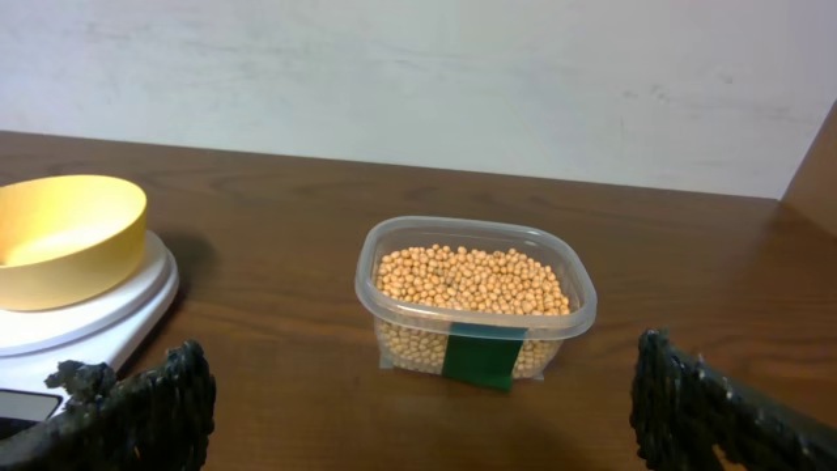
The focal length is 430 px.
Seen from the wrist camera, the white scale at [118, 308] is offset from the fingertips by 19.9 centimetres left.
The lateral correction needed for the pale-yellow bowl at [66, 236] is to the left.
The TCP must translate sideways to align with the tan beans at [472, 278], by 4.1 centimetres right.
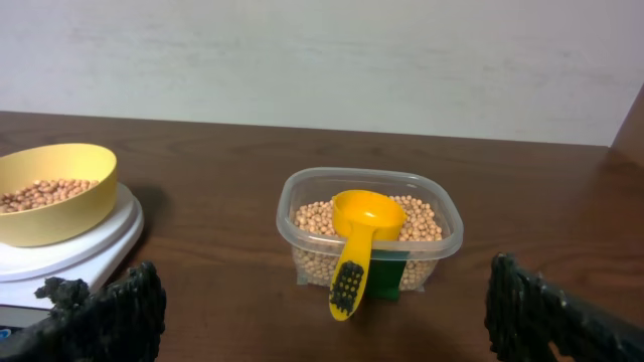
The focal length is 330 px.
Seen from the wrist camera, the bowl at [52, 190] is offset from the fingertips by 26.3 centimetres left.
